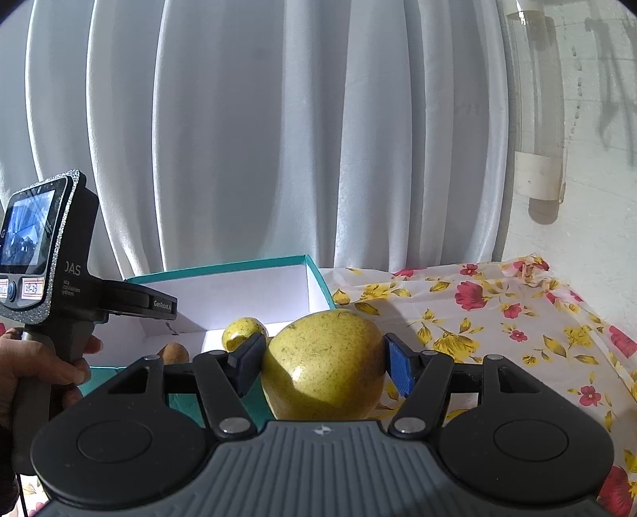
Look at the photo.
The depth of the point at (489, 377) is 7 centimetres.
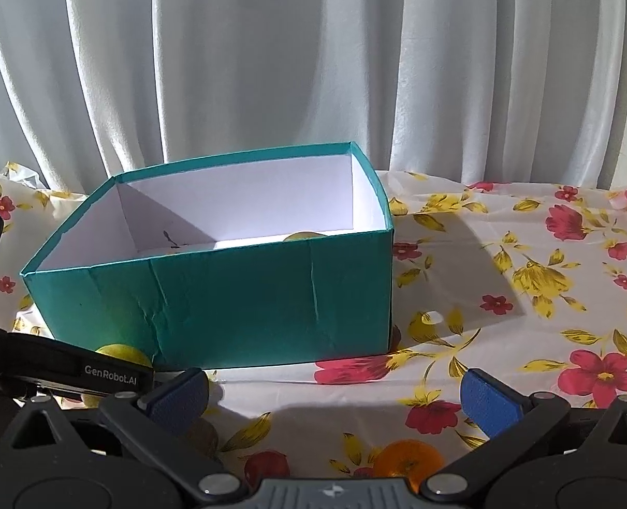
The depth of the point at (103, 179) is 58 centimetres.
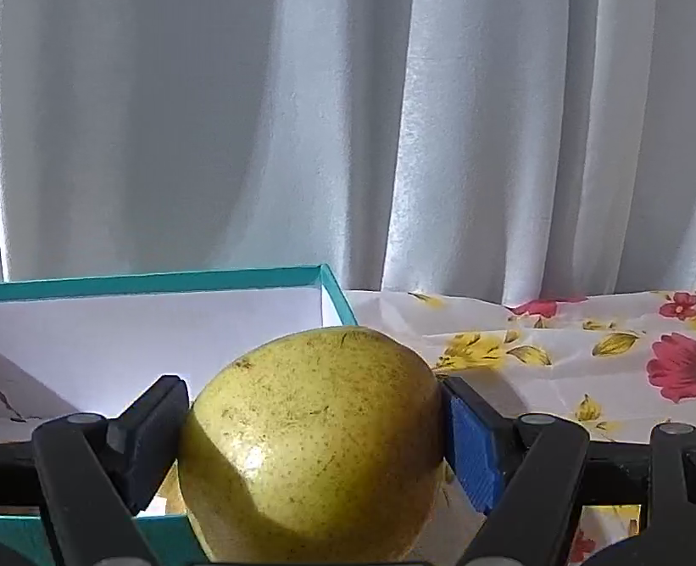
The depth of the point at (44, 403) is 40 centimetres.
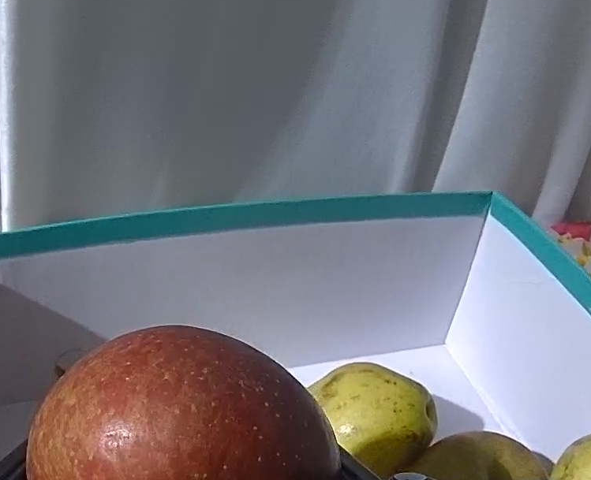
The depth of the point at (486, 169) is 48 centimetres.
